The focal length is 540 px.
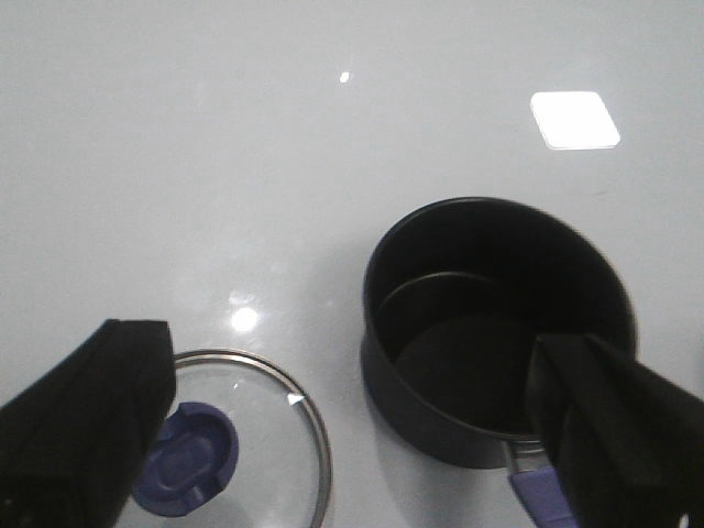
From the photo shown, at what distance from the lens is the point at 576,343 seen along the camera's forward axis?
0.102m

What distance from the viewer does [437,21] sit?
672 millimetres

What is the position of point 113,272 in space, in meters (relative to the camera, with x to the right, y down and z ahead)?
(-0.189, 0.026, 0.429)

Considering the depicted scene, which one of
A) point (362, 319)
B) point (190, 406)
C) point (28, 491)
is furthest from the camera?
point (362, 319)

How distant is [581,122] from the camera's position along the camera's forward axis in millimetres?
580

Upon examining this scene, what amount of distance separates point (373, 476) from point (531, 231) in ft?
0.647

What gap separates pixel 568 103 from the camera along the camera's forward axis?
23.53 inches

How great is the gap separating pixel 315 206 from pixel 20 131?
288mm

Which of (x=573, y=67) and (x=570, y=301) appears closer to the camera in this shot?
(x=570, y=301)

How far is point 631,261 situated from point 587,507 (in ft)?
1.448

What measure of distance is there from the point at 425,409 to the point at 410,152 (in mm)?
296

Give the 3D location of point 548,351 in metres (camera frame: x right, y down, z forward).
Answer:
(0.037, 0.021, 0.101)

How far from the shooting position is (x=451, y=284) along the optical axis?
0.442 metres

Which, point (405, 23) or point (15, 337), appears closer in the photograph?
point (15, 337)

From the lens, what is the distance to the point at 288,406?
0.376 metres

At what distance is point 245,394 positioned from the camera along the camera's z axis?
38.0 centimetres

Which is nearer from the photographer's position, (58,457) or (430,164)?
(58,457)

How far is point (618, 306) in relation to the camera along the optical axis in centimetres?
34.4

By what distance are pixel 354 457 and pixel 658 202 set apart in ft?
1.232

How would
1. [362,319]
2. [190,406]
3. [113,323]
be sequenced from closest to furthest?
[113,323] → [190,406] → [362,319]

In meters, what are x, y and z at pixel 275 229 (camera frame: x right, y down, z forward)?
(-0.067, -0.009, 0.466)

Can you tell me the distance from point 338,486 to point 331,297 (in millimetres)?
139

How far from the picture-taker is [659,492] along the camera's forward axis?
0.240 feet
